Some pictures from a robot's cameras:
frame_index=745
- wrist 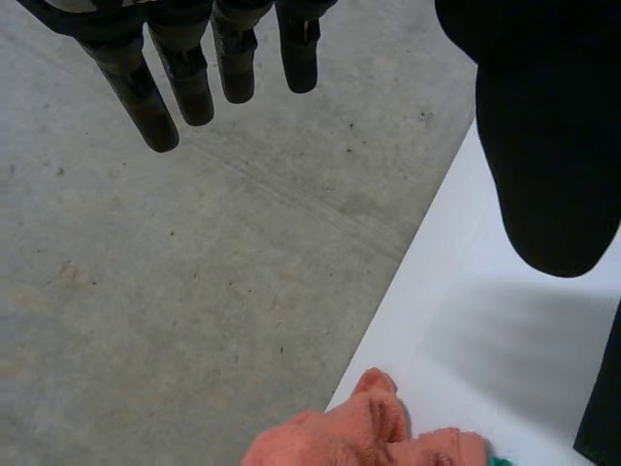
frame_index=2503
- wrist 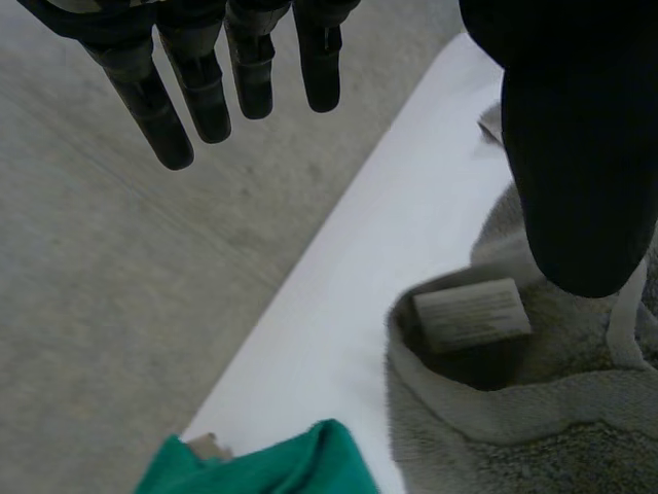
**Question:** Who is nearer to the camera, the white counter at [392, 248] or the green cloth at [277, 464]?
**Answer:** the green cloth

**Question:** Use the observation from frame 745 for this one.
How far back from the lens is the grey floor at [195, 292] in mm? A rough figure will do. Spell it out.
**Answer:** five hundred forty-one millimetres

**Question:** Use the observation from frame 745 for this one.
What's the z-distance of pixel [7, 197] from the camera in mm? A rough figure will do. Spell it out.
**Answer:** five hundred nine millimetres

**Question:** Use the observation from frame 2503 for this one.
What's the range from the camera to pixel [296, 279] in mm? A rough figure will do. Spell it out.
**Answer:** six hundred seventy-four millimetres

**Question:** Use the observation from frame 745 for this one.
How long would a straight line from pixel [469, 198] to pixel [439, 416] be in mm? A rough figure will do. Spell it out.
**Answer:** two hundred sixty-eight millimetres

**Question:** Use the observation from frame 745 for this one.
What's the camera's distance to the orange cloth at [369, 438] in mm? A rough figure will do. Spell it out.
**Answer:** two hundred sixty-two millimetres

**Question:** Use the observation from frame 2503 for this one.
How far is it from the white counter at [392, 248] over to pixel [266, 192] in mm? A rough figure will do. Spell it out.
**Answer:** three hundred twenty-five millimetres

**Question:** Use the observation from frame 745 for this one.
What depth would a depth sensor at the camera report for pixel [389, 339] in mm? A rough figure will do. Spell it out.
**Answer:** four hundred seventy-eight millimetres

